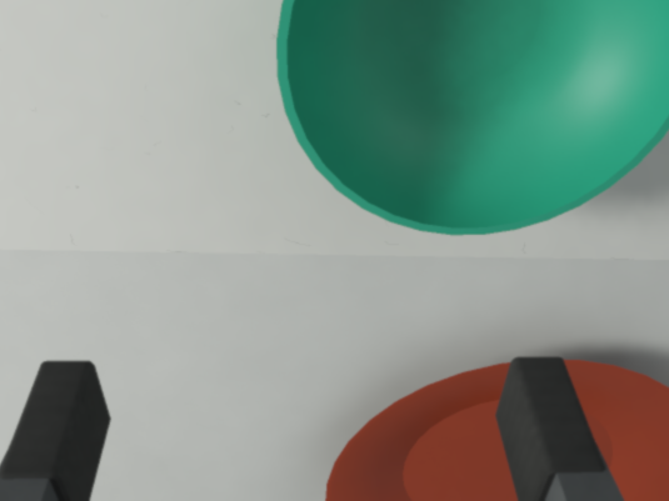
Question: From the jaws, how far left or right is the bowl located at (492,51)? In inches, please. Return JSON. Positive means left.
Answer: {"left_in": -2.5}

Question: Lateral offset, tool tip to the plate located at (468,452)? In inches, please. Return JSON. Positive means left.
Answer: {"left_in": -3.2}

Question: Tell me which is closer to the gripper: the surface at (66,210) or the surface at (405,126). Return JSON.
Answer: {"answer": "surface at (405,126)"}

